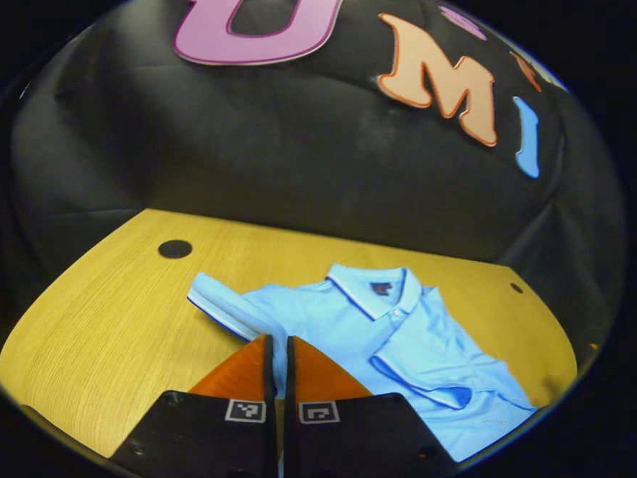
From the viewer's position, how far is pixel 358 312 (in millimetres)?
277

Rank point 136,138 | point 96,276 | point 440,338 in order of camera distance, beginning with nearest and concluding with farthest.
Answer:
1. point 96,276
2. point 440,338
3. point 136,138

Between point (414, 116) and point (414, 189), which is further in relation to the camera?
point (414, 189)

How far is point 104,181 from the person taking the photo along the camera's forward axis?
1.031 ft

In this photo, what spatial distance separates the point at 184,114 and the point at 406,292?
496mm

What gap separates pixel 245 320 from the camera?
15.4 centimetres

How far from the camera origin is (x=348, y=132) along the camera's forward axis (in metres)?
0.355

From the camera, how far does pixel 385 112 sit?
1.111ft

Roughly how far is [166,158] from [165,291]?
293 millimetres

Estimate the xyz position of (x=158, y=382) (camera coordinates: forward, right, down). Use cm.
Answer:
(11.5, -12.1, 13.1)

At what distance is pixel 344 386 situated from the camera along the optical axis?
8.1cm

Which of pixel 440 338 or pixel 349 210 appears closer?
pixel 440 338

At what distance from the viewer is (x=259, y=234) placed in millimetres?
393

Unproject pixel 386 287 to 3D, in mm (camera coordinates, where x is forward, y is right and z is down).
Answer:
(340, 107, 84)

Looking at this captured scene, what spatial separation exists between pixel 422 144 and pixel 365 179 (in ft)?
0.476

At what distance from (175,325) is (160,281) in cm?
7.9

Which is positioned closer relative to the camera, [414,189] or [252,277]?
[252,277]

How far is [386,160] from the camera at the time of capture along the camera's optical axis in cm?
38.7

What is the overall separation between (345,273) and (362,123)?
0.286 meters

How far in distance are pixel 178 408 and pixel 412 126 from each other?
484mm

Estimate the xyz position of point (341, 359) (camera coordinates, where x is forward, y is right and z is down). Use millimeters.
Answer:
(200, 27, 135)

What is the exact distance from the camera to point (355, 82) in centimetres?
30.5

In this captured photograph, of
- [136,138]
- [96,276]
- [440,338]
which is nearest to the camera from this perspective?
[96,276]
